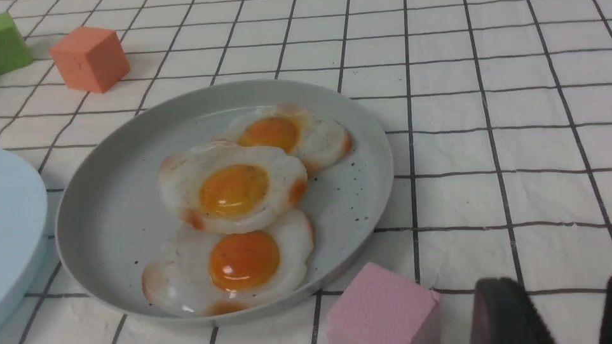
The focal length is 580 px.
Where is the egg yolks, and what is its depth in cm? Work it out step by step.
Location: (234, 188)
Endpoints: (198, 198), (269, 184)
Size in pixels = √((269 − 198)² + (198 − 184)²) = 72 px
Real size ≈ 4.0 cm
Depth = focal length × real size ÷ size in pixels = 580 × 4.0 ÷ 72 = 32.2 cm
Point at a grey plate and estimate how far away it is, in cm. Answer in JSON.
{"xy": [114, 215], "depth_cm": 33.8}
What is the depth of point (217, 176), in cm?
32.9
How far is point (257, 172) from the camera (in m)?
0.33
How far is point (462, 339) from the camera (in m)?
0.25
